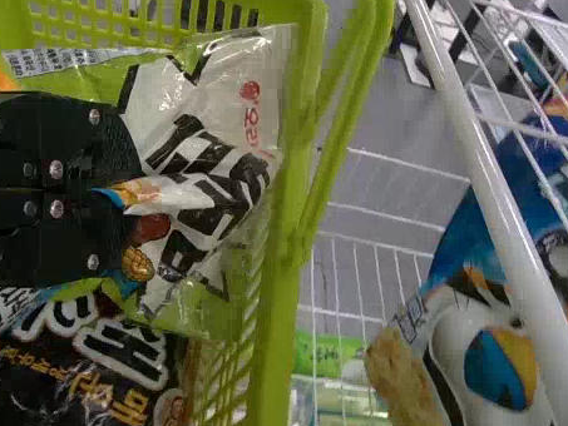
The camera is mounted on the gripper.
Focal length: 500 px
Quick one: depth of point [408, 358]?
approximately 38.9 centimeters
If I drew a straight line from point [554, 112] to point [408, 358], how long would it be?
approximately 21.6 centimeters
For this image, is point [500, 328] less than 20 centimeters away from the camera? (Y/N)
N
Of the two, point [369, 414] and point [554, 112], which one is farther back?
point [369, 414]
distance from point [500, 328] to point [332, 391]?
approximately 34.8 centimeters
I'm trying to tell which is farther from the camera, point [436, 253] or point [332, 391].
point [332, 391]
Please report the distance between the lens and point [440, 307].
approximately 37.4 centimeters
